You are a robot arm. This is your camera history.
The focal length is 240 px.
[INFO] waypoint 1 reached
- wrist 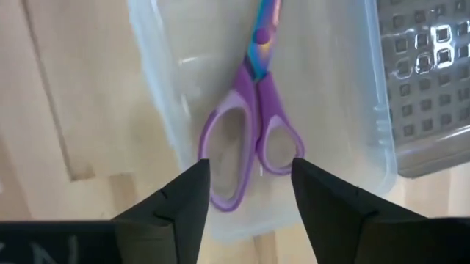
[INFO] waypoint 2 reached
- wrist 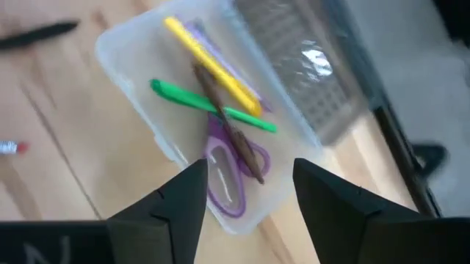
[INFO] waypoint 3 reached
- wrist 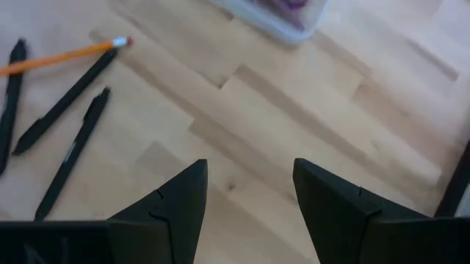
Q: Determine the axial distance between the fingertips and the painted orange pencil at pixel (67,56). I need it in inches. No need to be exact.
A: 7 inches
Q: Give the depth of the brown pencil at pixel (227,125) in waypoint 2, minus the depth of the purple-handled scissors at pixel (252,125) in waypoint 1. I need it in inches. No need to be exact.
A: 3 inches
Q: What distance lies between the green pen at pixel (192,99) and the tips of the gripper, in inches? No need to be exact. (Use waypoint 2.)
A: 6 inches
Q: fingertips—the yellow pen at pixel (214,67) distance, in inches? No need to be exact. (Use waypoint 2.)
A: 7 inches
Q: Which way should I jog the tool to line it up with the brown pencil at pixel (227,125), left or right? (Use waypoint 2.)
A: left
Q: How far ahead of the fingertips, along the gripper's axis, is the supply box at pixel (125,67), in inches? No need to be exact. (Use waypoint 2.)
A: 6 inches
